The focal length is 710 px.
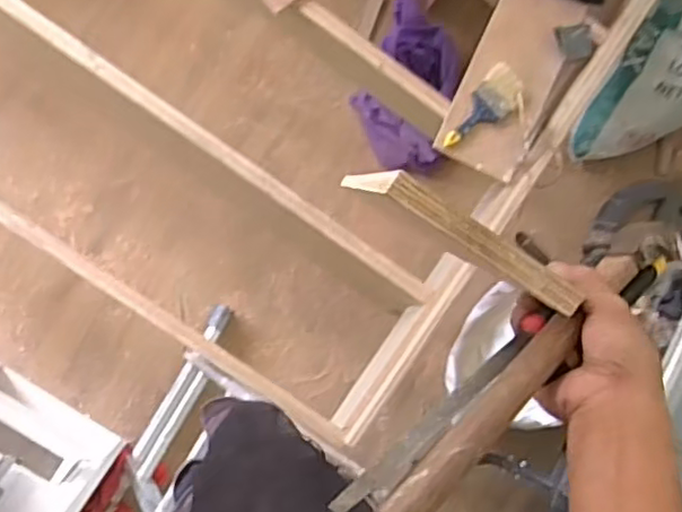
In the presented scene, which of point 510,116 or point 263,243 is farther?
point 263,243

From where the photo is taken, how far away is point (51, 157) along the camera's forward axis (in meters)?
1.825

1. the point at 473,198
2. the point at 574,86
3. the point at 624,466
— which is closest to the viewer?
the point at 624,466

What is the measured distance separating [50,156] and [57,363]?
534mm

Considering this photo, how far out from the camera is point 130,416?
1828mm

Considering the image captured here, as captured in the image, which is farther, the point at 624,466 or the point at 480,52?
the point at 480,52

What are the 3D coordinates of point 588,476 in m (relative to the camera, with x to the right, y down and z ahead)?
(0.148, 0.134, 0.424)

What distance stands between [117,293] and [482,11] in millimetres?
1120

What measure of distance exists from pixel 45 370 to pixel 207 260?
0.508 metres

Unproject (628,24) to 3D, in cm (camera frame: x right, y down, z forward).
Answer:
(65.1, -52.0, 170.5)

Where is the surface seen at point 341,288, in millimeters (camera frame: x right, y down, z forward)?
(-2, 93, 1895)

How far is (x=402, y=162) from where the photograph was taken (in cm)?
196.3

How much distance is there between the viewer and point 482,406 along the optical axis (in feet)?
1.510

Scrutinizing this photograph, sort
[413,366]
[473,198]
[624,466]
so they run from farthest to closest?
[473,198], [413,366], [624,466]

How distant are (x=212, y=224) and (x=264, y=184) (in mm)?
315

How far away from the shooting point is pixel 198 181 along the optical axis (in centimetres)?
182.5

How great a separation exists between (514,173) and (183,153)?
81.8 centimetres

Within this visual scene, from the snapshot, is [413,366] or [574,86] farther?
[574,86]

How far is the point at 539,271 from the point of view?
1.563 ft

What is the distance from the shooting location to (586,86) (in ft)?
5.595

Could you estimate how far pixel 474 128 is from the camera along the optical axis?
1648 millimetres

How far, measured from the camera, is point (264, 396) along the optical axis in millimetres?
1475

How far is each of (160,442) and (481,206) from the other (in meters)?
0.967
